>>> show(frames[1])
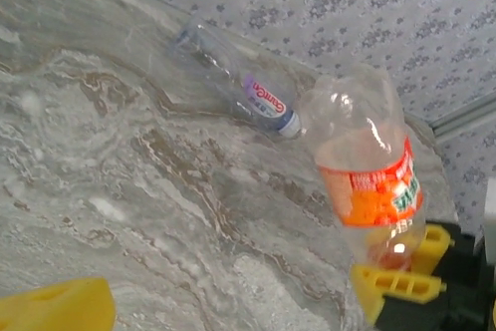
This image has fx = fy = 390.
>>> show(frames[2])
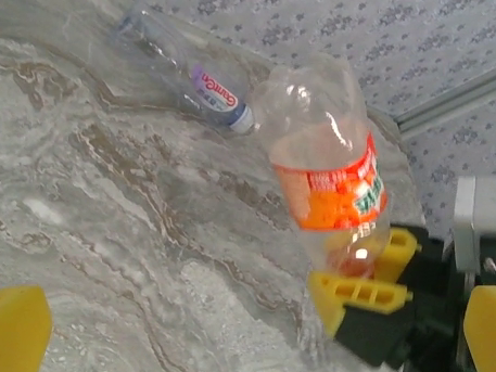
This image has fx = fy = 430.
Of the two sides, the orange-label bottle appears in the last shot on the right.
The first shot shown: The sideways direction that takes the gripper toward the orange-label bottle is right.
